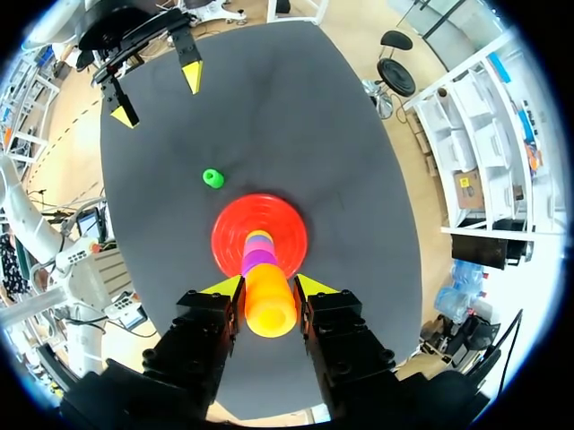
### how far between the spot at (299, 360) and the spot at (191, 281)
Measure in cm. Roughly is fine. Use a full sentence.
A straight line from the spot at (299, 360) to the spot at (191, 281) would be 31 cm long.

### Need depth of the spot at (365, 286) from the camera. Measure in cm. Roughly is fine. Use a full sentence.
Along the camera's viewing axis, the spot at (365, 286) is 36 cm out.

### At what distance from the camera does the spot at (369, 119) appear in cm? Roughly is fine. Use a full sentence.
The z-distance from the camera to the spot at (369, 119) is 36 cm.

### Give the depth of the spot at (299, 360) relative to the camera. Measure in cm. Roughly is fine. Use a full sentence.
The spot at (299, 360) appears at a camera distance of 34 cm.

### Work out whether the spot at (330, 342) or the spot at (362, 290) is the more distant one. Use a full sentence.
Of the spot at (330, 342) and the spot at (362, 290), the one sitting further away is the spot at (362, 290).

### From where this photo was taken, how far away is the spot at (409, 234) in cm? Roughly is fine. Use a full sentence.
From where the picture was taken, the spot at (409, 234) is about 37 cm away.

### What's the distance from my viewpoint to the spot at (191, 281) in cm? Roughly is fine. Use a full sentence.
The spot at (191, 281) lies at roughly 33 cm from the camera.

